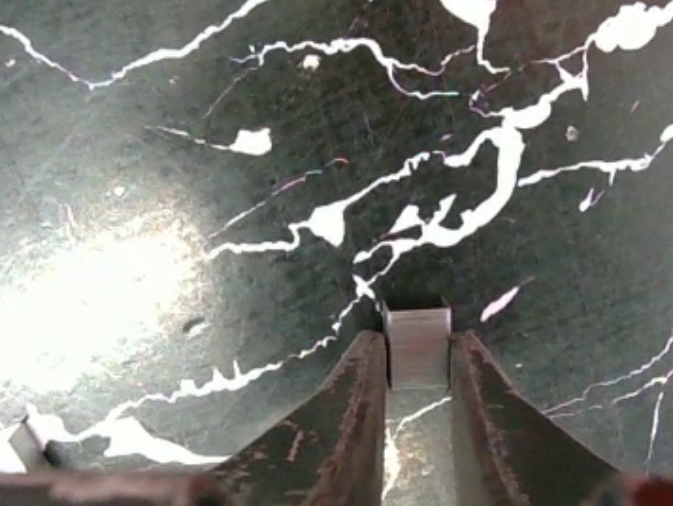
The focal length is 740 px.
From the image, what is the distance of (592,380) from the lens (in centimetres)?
15.8

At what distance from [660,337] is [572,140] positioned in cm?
5.0

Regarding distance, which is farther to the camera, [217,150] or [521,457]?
[217,150]

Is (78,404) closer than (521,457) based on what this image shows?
No

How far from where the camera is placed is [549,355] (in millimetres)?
156

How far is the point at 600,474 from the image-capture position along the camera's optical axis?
7.6 centimetres

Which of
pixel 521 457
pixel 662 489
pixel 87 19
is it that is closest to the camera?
pixel 662 489

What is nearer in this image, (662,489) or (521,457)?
(662,489)

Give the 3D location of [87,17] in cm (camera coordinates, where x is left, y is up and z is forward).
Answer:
(4.3, 4.1, 13.5)

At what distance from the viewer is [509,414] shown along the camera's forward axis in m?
0.097

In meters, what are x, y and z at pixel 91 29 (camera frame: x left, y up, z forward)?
(0.042, 0.039, 0.135)

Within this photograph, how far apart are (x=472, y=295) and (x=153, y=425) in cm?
7.0

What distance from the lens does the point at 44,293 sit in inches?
5.76

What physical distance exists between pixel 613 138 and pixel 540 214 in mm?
21

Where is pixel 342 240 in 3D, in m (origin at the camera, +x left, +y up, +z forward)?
(-0.001, 0.002, 0.147)

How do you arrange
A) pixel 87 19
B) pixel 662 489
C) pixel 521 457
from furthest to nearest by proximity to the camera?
pixel 87 19
pixel 521 457
pixel 662 489

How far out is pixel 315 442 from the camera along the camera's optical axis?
9.0 cm

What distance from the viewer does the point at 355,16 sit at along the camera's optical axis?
0.137m

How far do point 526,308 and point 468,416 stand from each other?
0.189 feet

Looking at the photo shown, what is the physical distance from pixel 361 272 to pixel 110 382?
54 mm

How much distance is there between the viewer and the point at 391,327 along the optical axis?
147 mm

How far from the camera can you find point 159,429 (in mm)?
154

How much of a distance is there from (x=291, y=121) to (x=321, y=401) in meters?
0.058
